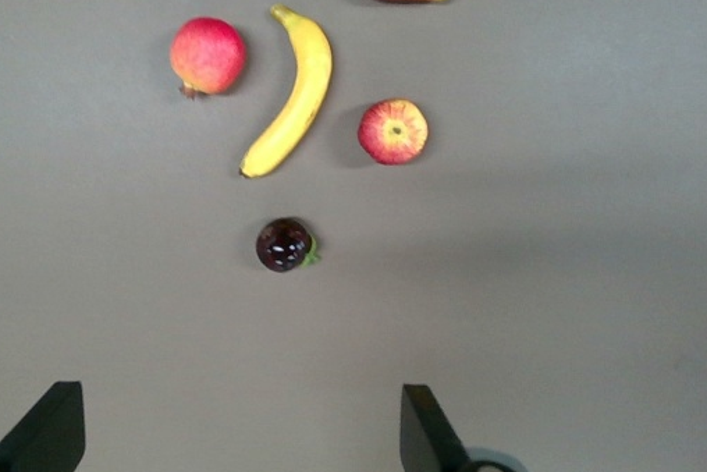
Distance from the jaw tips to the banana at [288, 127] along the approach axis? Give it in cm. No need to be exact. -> around 43cm
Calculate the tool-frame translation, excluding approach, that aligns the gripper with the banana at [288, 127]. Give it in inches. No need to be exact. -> right: 1in and up: 4in
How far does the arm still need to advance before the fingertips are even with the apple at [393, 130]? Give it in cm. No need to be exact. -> around 40cm
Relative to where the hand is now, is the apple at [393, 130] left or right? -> right
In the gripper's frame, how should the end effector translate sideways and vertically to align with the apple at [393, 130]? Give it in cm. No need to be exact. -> right: 13cm and up: 11cm
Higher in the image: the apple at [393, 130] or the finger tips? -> the apple at [393, 130]
